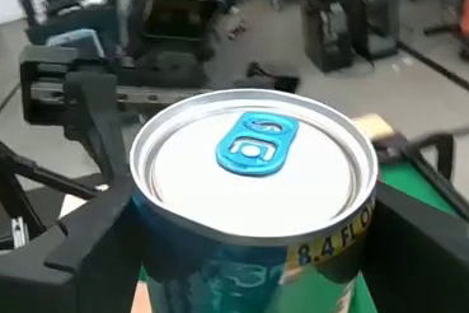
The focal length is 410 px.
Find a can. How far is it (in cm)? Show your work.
Location: (256, 167)
Edge pixels: (140, 218), (371, 218)
Size in the image = 371 - 140 = 231 px
True size ≈ 4.9 cm
Depth = focal length · true size / size in the image = 410 · 4.9 / 231 = 8.7 cm
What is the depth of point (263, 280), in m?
0.080
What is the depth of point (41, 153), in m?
2.912
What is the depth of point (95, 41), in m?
2.606
